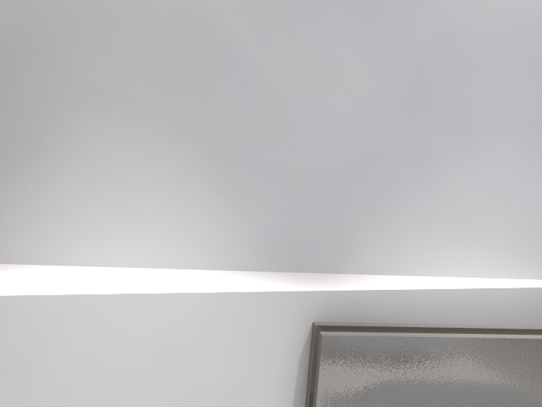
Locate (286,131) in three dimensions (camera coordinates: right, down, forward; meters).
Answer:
(0.04, -0.18, 1.66)

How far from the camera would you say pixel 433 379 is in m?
1.63

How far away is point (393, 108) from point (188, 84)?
513mm

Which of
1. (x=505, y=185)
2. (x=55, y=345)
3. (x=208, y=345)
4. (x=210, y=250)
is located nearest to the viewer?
(x=55, y=345)

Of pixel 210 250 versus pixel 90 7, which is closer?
pixel 90 7

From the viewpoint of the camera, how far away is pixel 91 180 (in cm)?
159

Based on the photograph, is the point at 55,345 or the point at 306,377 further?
the point at 306,377

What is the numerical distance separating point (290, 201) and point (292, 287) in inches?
8.8

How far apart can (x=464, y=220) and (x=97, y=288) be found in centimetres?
96

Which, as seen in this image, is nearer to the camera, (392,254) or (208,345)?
(208,345)

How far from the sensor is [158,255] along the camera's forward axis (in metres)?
1.66

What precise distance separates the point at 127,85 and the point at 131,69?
0.04 m

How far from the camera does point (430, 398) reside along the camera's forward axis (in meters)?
1.63

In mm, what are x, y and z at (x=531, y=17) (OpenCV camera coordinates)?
(647, -462, 1724)

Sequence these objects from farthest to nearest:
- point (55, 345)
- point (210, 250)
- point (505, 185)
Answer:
point (505, 185), point (210, 250), point (55, 345)

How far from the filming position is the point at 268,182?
1677 mm

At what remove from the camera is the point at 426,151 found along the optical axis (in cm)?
174

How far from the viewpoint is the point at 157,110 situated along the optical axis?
1.59 meters

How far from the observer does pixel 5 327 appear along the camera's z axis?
140 centimetres

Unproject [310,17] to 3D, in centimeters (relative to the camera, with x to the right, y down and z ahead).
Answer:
(9, -44, 161)

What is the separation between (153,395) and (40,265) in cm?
42

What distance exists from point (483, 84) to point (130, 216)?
3.10ft

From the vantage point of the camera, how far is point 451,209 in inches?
70.6
